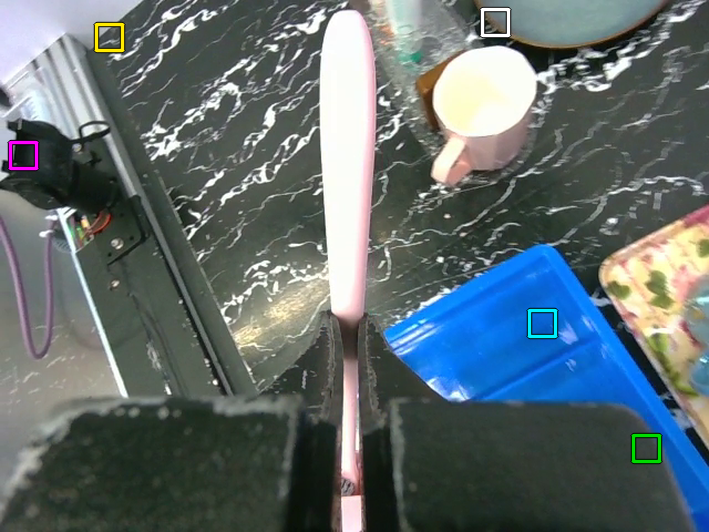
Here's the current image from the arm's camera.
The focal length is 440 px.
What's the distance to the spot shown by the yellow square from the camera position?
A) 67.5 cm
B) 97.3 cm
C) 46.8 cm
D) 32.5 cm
A
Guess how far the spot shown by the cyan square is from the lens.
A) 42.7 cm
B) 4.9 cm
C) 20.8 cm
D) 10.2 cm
A
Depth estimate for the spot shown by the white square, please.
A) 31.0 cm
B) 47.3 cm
B
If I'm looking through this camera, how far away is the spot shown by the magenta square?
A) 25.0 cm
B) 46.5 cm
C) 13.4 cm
B
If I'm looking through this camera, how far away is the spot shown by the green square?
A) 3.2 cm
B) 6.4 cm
A
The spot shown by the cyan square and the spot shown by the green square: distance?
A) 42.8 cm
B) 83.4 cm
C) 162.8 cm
A
